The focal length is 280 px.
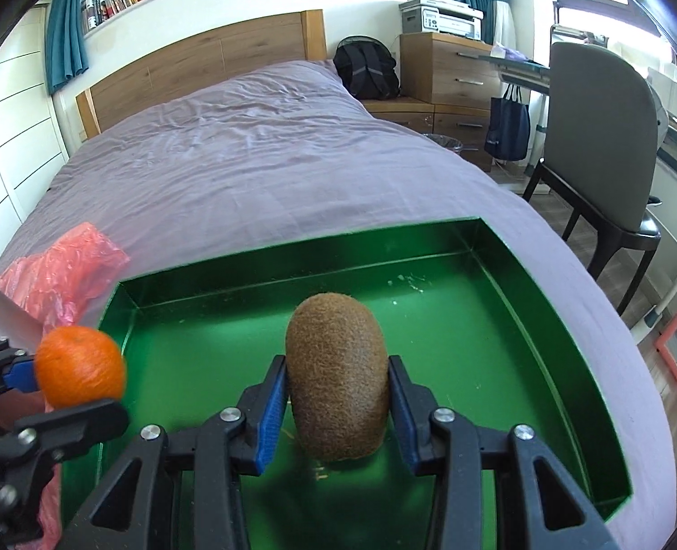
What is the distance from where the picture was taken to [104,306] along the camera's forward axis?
198 mm

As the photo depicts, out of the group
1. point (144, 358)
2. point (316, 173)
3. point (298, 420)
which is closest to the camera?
point (298, 420)

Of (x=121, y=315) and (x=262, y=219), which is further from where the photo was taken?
(x=262, y=219)

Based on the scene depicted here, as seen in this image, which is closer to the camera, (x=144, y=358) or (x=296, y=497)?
(x=296, y=497)

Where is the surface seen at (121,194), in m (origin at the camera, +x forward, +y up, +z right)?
(0.406, 0.165, -0.425)

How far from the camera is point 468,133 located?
129.0cm

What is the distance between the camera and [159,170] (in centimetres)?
46.3

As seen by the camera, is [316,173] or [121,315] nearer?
[121,315]

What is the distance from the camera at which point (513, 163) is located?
1.33 metres

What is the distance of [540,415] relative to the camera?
0.11 meters

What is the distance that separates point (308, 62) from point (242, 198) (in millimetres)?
1287

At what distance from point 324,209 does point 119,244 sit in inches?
10.40

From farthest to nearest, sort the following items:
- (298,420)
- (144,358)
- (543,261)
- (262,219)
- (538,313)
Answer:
1. (262,219)
2. (543,261)
3. (144,358)
4. (538,313)
5. (298,420)

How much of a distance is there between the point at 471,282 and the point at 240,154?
1.387 ft

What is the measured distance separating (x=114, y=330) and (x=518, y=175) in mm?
1839

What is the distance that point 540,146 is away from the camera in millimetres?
1113

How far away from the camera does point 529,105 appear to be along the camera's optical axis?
101.4cm

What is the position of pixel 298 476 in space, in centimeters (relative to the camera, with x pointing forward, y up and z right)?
(10.4, -9.4, -1.9)

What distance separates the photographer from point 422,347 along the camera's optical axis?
150 millimetres

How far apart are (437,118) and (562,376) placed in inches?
58.20

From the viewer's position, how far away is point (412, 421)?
0.235 ft

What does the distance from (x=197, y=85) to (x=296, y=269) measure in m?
1.56

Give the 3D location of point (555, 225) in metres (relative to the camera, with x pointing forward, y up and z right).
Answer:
(1.120, 0.284, 1.150)
